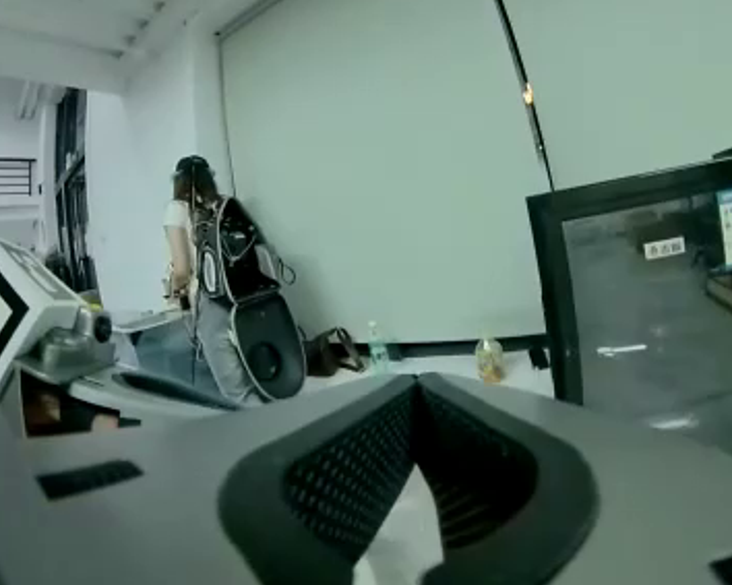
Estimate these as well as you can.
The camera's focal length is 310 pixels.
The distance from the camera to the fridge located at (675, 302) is 30.8 cm.
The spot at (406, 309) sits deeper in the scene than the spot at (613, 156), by 58.4 cm.
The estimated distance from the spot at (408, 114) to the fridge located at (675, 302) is 121.5 cm.
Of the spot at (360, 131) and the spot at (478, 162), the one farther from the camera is the spot at (360, 131).
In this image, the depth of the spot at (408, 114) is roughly 118.9 cm.
